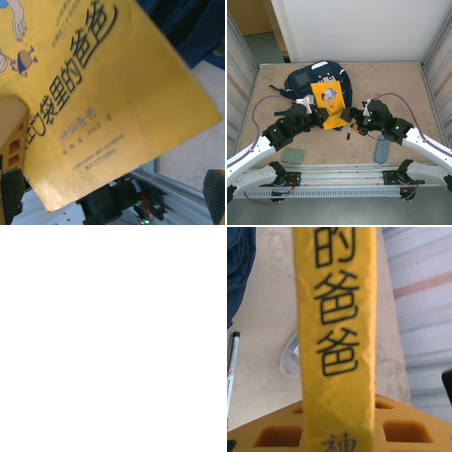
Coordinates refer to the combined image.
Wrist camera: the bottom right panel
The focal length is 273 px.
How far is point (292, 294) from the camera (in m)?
0.443
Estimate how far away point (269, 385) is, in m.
0.363
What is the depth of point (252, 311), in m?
0.373
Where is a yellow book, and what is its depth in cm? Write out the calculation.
Pixel: (335, 281)
Opposite edges: (298, 309), (375, 308)
Size in the image = sqrt((375 - 298)**2 + (309 - 308)**2) = 77 px
True size ~ 1.4 cm
Depth = focal length * true size / size in the image = 273 * 1.4 / 77 = 5.0 cm
